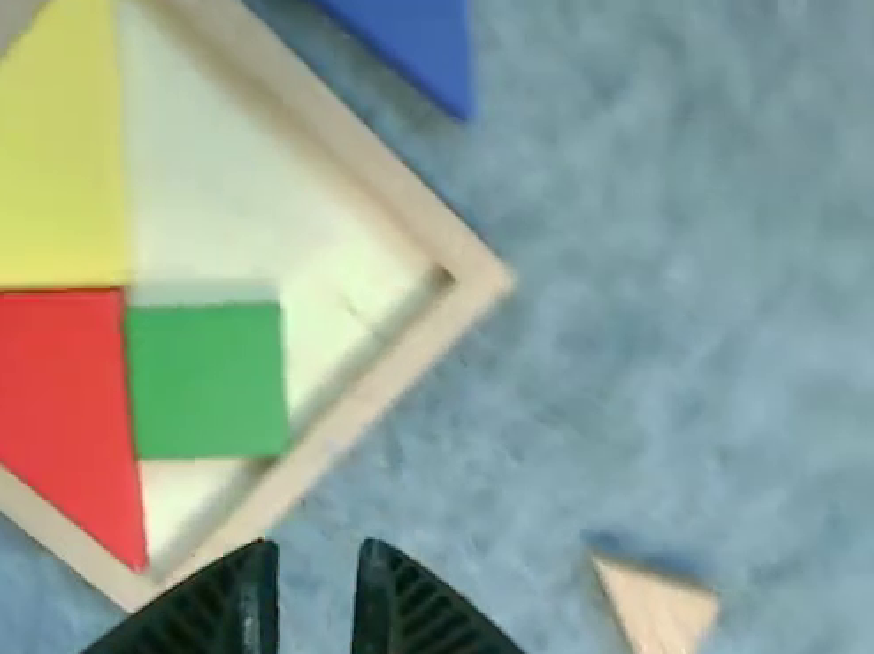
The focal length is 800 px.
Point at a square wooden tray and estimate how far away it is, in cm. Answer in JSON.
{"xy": [471, 281], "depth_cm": 17.7}
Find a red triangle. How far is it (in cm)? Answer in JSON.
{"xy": [7, 387], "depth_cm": 17.9}
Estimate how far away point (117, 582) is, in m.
0.191
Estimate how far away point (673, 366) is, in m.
0.190
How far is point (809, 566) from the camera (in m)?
0.203
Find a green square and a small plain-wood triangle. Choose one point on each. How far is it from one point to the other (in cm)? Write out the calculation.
Green square: pixel (207, 380), depth: about 17.8 cm
Small plain-wood triangle: pixel (657, 619), depth: about 19.6 cm
Gap across the image: about 12.2 cm
Depth gap = 19.6 - 17.8 = 1.8 cm
Straight-line distance = sqrt(gap across the image^2 + depth gap^2) = sqrt(12.2^2 + 1.8^2) = 12.3 cm
